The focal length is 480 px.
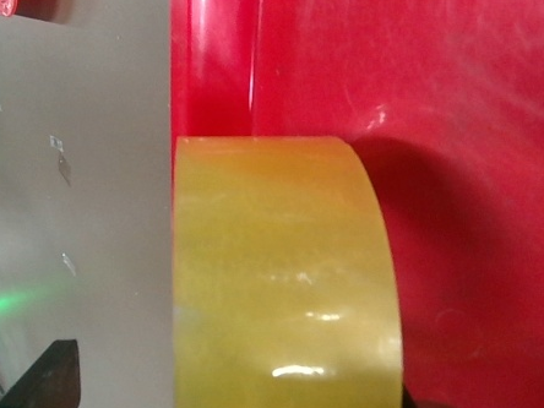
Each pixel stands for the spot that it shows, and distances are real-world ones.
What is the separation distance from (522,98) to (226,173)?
8.4cm

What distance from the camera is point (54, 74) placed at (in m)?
0.396

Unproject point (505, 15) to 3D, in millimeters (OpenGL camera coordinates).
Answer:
(63, 51, -127)

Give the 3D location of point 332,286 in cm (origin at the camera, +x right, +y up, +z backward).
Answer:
(1.4, -1.9, -11.3)

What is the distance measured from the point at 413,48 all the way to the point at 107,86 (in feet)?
0.785

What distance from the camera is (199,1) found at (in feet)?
0.600

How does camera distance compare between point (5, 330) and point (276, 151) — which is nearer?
point (276, 151)

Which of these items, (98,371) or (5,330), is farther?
(5,330)

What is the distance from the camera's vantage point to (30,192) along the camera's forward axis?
542 mm

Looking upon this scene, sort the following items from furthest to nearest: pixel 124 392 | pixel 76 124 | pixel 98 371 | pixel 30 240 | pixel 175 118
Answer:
pixel 30 240 > pixel 98 371 > pixel 124 392 > pixel 76 124 > pixel 175 118

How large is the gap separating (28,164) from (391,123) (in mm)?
477

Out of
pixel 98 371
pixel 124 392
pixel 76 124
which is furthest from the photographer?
pixel 98 371

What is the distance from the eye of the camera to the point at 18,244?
2.135 ft

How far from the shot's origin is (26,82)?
0.460m

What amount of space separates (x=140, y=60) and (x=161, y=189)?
8.0 centimetres

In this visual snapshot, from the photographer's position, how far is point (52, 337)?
2.052 ft

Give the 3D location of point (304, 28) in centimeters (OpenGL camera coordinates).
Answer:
(1.2, 6.7, -17.9)

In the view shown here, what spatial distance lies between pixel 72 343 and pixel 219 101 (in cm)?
11.2

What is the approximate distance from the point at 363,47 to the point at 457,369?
115 millimetres

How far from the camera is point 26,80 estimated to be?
0.459 metres

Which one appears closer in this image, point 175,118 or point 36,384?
point 36,384

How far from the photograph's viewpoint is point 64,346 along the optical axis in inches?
5.57

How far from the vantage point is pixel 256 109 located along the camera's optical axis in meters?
0.210
